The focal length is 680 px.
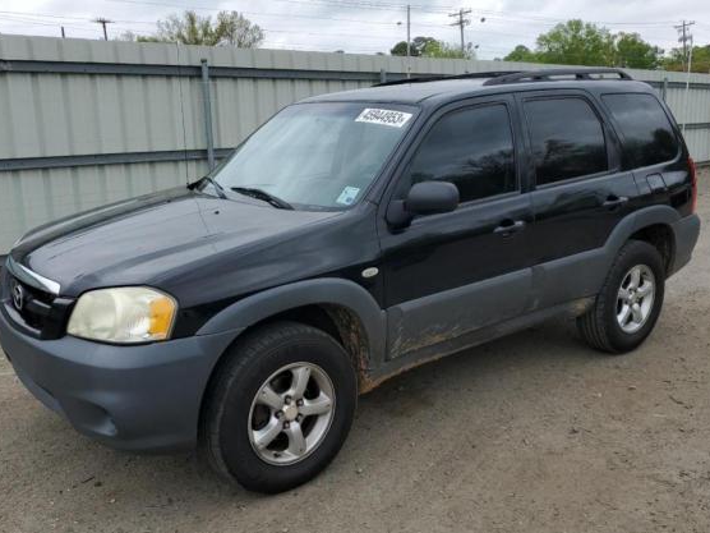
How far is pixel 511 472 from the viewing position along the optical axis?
3346 mm

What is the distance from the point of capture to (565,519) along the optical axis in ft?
9.69

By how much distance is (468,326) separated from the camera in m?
3.83

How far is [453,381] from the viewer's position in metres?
4.45

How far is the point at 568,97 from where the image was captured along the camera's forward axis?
14.5 ft

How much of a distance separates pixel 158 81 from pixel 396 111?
5555 mm

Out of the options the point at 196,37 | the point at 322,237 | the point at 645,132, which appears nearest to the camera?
the point at 322,237

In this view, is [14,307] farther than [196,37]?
No

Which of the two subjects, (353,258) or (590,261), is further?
(590,261)

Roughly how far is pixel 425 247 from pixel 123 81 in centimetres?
595

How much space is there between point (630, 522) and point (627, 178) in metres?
2.44

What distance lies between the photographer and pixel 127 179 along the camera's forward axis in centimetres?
834

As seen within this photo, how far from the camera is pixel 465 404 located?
4.12 meters

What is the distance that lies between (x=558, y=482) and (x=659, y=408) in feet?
3.80

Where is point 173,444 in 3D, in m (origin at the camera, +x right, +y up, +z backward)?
(-0.75, -0.73, -2.79)

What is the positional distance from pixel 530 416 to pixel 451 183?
1452 mm

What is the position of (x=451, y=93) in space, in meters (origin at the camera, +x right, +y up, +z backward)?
(0.54, 0.97, -3.82)

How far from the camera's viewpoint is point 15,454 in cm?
357

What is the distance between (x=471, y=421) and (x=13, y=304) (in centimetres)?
252

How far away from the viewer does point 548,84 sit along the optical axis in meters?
4.36

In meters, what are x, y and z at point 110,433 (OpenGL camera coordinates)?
(-0.99, -0.68, -2.73)

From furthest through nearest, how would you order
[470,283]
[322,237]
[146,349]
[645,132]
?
1. [645,132]
2. [470,283]
3. [322,237]
4. [146,349]

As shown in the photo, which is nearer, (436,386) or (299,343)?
(299,343)
